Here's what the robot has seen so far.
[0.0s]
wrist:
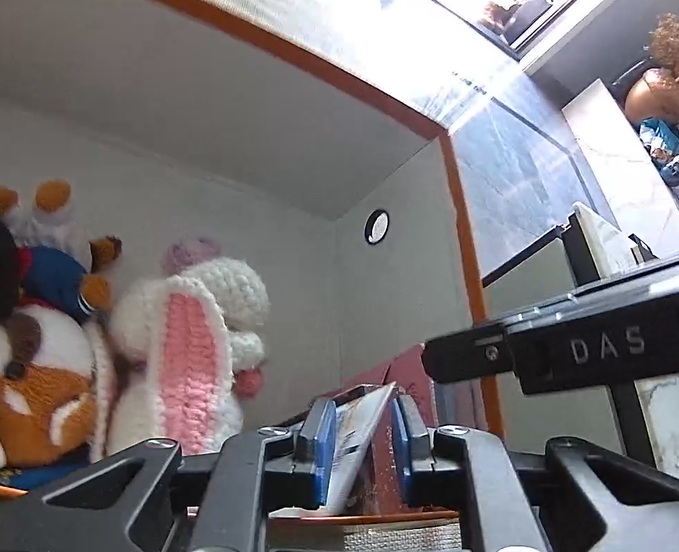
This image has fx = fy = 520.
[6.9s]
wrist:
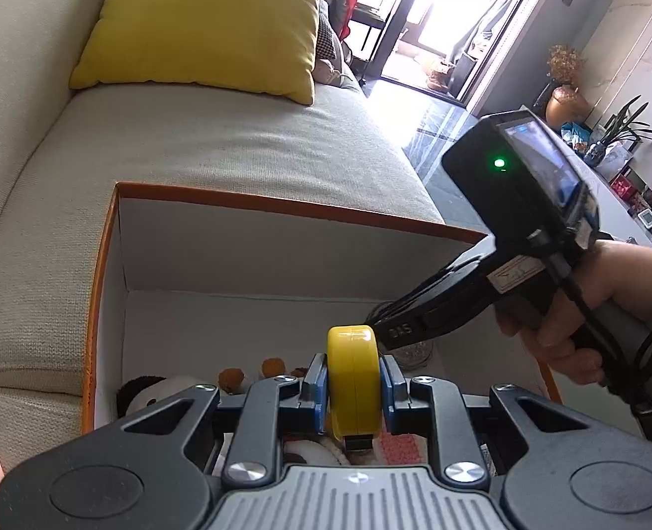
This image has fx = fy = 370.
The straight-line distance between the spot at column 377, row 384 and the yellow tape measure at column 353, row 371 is 0.9 centimeters.
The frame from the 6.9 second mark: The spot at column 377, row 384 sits 11.6 centimeters from the camera.
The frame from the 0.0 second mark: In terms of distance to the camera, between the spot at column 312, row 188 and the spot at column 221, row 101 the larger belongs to the spot at column 312, row 188.
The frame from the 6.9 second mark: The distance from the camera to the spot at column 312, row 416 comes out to 9.2 centimeters.
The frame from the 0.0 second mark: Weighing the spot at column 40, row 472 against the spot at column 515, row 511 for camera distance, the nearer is the spot at column 515, row 511.
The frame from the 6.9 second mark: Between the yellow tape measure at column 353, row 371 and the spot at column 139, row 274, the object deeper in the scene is the spot at column 139, row 274.
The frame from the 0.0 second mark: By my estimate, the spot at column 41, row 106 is 22.9 centimeters from the camera.
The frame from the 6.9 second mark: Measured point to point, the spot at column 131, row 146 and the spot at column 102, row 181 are 7.4 centimeters apart.
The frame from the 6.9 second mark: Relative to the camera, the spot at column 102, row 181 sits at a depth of 35.3 centimeters.
